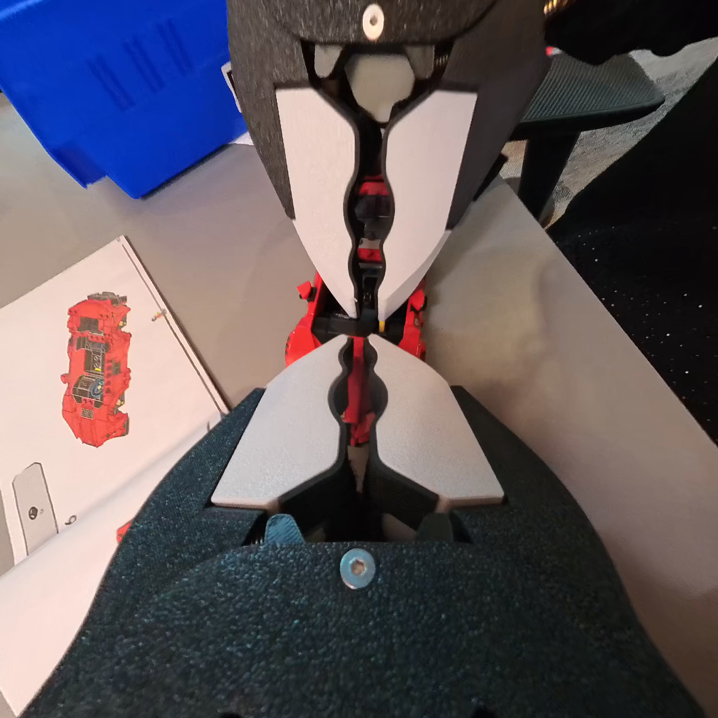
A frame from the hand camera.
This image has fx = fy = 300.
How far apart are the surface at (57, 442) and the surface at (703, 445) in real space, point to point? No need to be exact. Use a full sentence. From the surface at (57, 442) to the surface at (703, 445) it is 34 cm.
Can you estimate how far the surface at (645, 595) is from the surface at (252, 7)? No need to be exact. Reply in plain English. Straight-line distance, the surface at (252, 7) to the surface at (645, 595): 25 cm.
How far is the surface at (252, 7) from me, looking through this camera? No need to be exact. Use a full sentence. Along the camera's viewing axis, the surface at (252, 7) is 9 cm out.
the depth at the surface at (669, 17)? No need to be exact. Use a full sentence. The surface at (669, 17) has a depth from the camera of 19 cm.
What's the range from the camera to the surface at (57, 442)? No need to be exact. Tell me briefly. The depth at the surface at (57, 442) is 18 cm.
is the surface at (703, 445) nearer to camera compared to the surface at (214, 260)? yes
